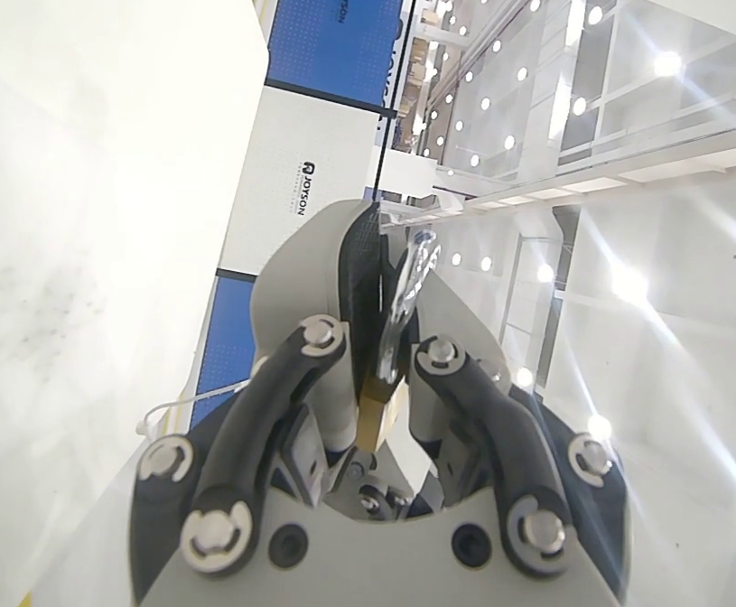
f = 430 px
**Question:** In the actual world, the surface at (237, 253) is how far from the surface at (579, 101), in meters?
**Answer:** 6.680 meters

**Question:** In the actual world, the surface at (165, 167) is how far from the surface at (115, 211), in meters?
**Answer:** 0.089 meters

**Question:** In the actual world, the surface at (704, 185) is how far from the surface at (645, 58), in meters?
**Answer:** 2.160 meters

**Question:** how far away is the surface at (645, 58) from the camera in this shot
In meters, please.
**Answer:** 5.868 meters

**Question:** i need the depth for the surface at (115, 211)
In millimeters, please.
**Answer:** 321 millimeters

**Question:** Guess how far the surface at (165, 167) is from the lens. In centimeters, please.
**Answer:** 39.1 centimeters

